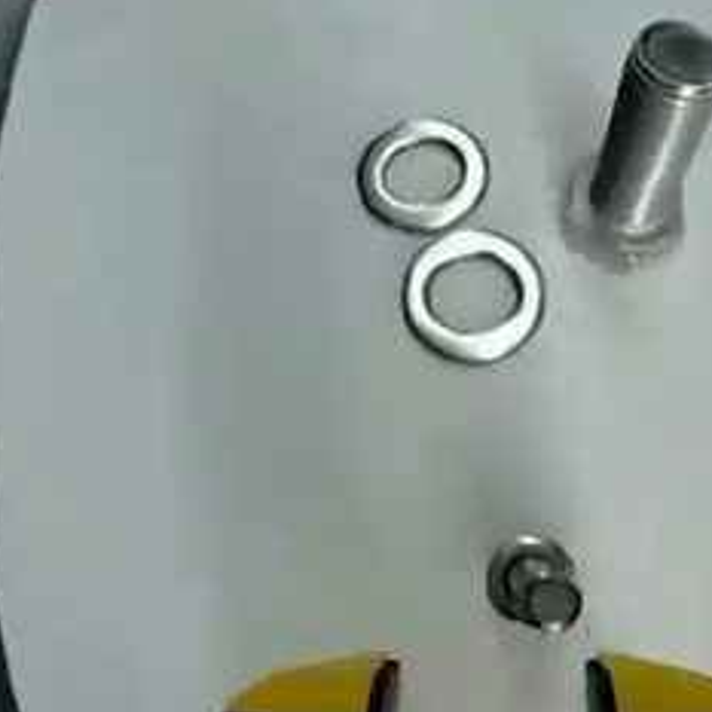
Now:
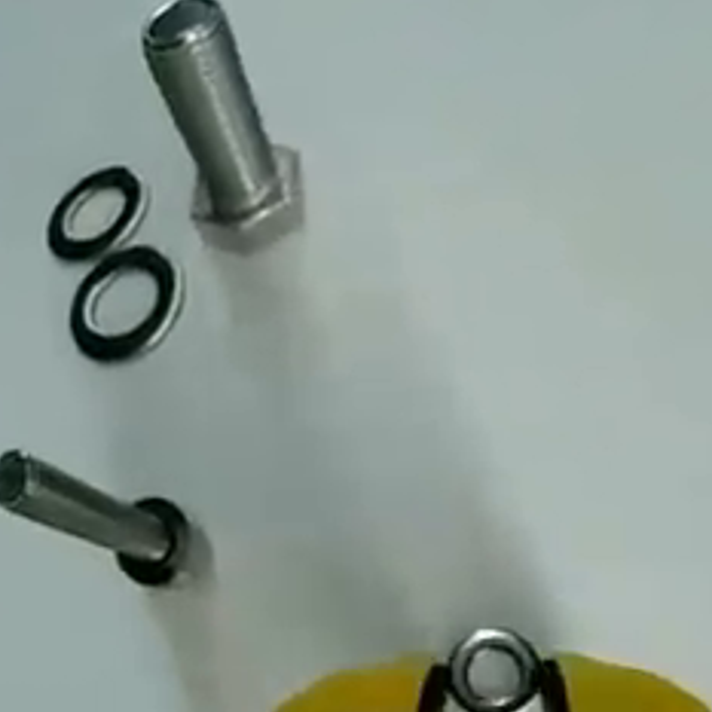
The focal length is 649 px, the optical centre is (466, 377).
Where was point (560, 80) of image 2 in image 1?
out of view
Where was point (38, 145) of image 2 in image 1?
[314, 60]
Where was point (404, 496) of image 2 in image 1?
out of view
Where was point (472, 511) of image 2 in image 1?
out of view
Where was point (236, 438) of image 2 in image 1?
[593, 474]
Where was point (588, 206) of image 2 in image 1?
out of view
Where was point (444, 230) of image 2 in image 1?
out of view
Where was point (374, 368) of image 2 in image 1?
out of view
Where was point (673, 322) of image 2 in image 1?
out of view
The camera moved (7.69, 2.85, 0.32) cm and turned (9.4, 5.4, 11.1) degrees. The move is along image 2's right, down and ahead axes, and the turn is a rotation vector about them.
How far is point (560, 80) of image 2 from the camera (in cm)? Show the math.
Same point in image 1: out of view, so can't triangulate
Depth ≈ 19.6 cm
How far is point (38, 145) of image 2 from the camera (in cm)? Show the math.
Same point in image 1: (314, 60)
Lens distortion: too large to triangulate
Depth ≈ 19.1 cm
